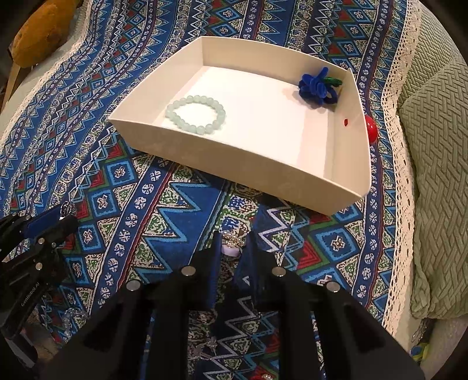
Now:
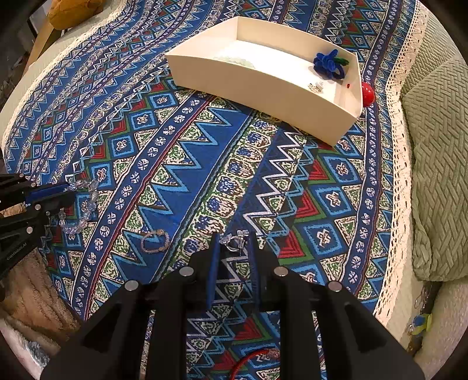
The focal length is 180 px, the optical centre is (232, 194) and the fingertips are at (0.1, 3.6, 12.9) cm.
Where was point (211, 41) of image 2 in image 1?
[172, 71]
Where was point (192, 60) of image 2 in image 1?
[138, 125]
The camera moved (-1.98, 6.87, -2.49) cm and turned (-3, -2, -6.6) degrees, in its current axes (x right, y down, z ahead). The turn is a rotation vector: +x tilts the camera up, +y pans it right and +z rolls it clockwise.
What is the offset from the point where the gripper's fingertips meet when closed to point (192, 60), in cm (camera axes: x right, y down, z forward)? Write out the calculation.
Match in image 1: (138, 125)
Lens distortion: too large to triangulate
Estimated depth: about 13.9 cm
Right of the camera: about -4.0 cm
Down from the camera: about -13.3 cm
Offset = (right, down, depth) - fingertips = (-4.0, -13.3, 13.9) - (0.1, 3.6, 12.9) = (-4.1, -16.9, 1.0) cm
If I closed now, would that point be between the fingertips? no
